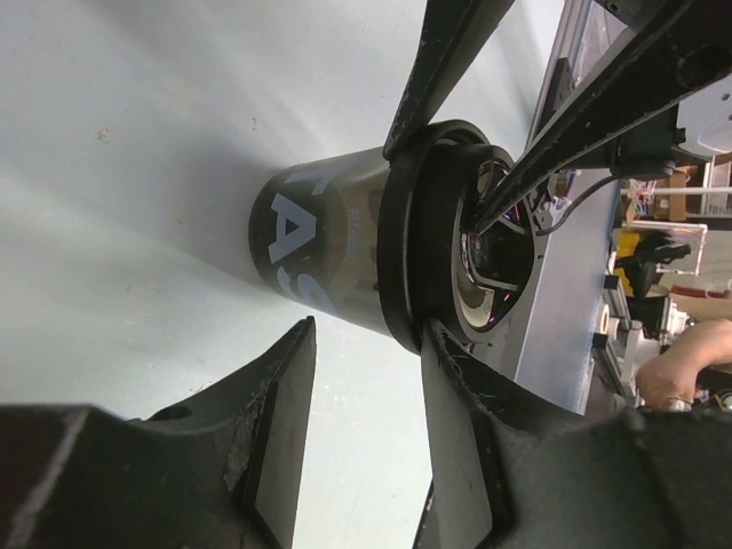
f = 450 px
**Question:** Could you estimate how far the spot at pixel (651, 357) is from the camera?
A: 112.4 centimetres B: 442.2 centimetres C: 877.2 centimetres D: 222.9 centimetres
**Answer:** A: 112.4 centimetres

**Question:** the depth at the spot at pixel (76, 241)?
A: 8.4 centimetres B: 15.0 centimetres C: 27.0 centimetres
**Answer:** B: 15.0 centimetres

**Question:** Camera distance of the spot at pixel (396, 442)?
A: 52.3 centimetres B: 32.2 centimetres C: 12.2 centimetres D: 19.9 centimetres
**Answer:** B: 32.2 centimetres

